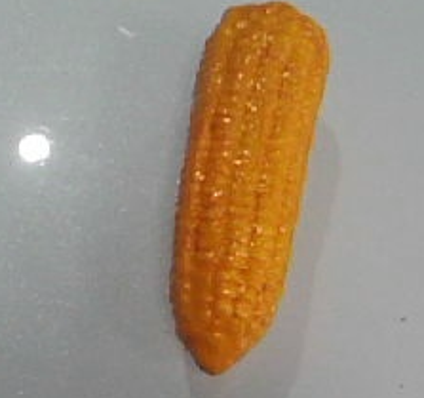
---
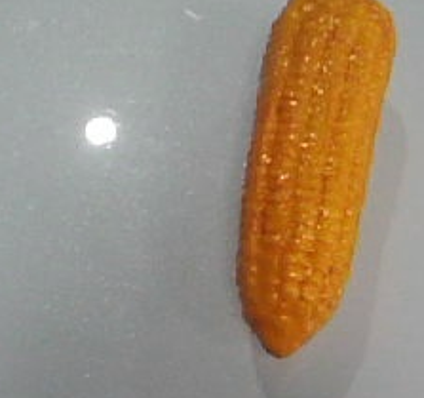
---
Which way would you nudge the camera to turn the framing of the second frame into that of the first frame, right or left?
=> right
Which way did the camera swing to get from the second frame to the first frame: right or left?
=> right
